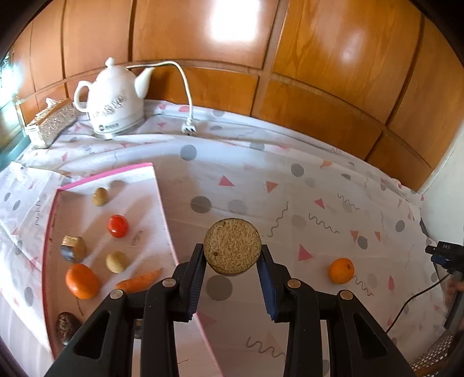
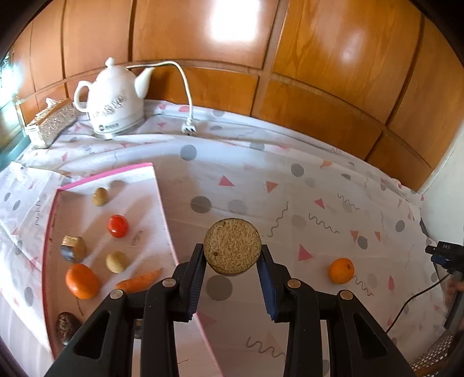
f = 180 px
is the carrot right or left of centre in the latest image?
left
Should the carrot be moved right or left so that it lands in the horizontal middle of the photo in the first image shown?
right
